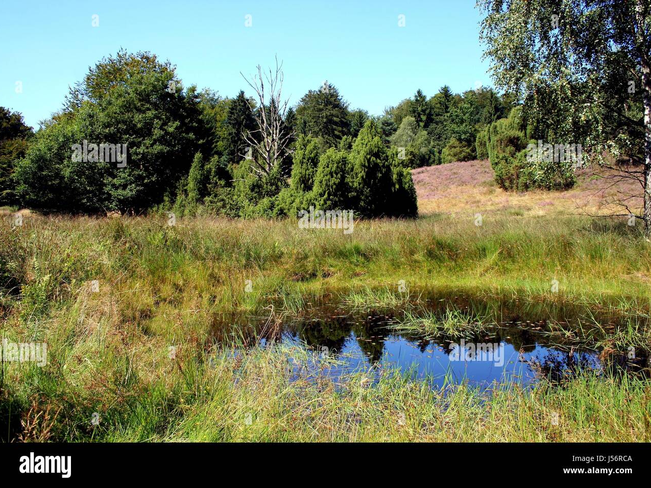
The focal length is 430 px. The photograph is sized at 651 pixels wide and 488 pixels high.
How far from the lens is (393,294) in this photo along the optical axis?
26.6 ft

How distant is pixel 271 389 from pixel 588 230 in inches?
358

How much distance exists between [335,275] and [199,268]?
9.53 ft

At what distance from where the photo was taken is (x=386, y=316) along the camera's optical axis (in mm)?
6992

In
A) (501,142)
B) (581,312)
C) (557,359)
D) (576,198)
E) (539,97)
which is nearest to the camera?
(557,359)

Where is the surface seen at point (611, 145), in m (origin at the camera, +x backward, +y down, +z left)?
(-9.21, -2.10, -6.07)

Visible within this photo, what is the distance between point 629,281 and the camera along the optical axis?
309 inches

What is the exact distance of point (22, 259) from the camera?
647cm

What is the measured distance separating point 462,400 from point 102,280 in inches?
219

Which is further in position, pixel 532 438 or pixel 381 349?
pixel 381 349

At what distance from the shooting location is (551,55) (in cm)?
971

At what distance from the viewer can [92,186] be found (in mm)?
22680

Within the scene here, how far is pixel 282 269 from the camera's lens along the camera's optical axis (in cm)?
912

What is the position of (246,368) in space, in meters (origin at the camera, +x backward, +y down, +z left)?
(-4.25, 1.22, 0.78)

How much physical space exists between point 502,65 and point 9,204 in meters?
36.9

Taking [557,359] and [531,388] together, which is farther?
[557,359]

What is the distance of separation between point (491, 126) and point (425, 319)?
28137mm

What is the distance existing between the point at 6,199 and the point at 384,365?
3731 cm

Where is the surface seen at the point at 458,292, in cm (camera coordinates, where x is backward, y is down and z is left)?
(-828, 93, -254)

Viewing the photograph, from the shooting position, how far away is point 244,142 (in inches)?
1518

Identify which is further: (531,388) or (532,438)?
(531,388)

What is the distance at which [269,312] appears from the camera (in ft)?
23.6

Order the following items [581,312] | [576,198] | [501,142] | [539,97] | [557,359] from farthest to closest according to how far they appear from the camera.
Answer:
[501,142] > [576,198] > [539,97] > [581,312] > [557,359]
